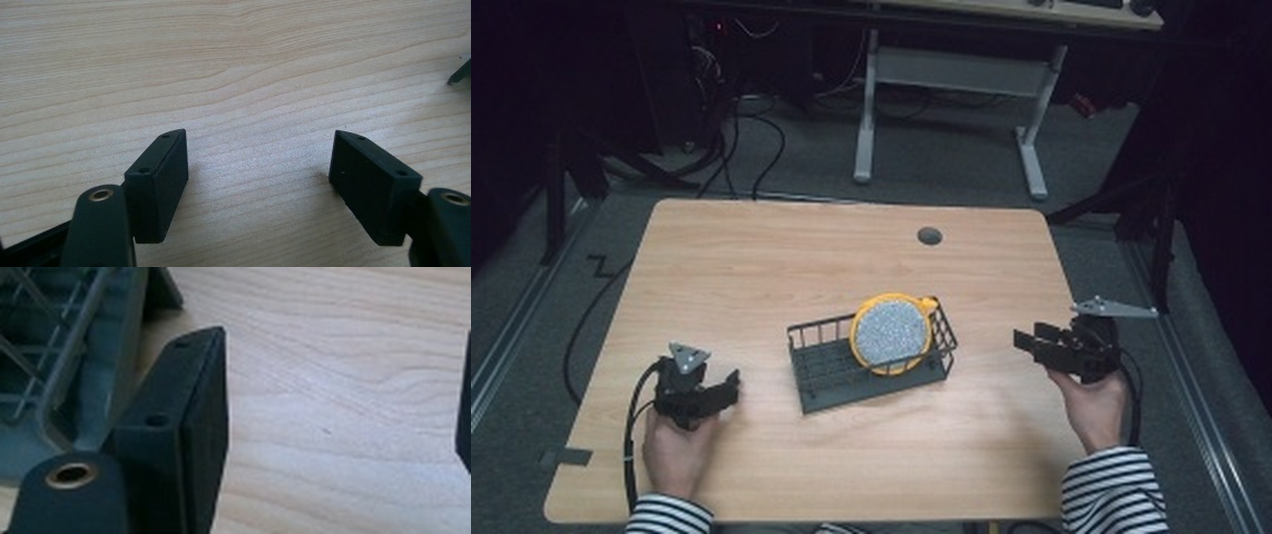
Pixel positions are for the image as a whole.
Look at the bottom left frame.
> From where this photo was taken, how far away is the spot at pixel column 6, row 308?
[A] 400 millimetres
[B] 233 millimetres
B
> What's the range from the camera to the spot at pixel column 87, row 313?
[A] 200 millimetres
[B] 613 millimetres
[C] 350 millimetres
A
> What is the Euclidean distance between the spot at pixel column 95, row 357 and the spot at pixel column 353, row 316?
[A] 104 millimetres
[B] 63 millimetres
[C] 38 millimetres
A
